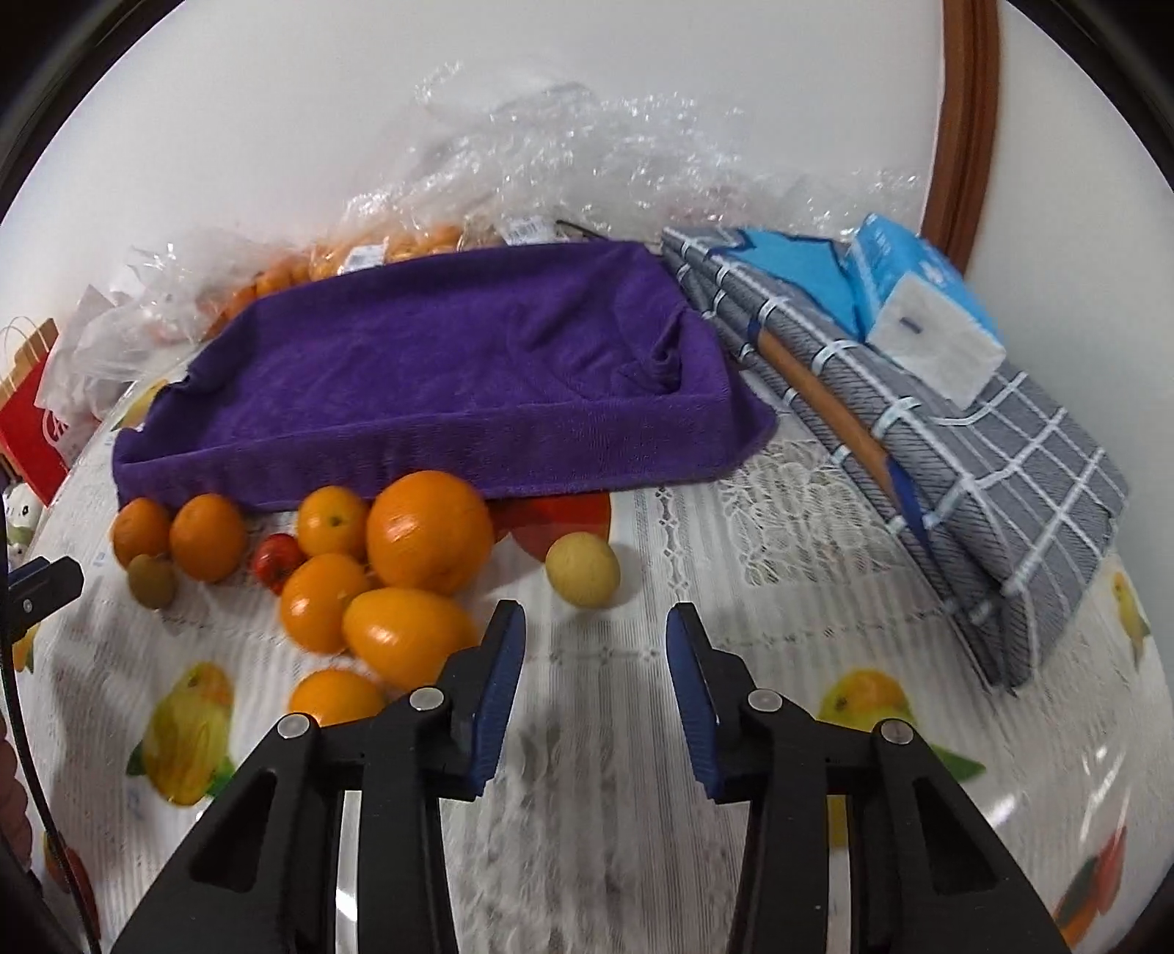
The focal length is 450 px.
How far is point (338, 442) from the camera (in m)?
0.154
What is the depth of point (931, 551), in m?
0.142
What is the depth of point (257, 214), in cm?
34.9
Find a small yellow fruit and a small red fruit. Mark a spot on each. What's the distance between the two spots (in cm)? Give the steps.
Small yellow fruit: pixel (580, 564), depth ≈ 14.3 cm
Small red fruit: pixel (279, 555), depth ≈ 14.0 cm
Offset in the image plane ≈ 11.5 cm
Depth offset = 14.3 - 14.0 = 0.3 cm
Straight-line distance = √(offset in the image plane² + depth offset²) = √(11.5² + 0.3²) = 11.5 cm
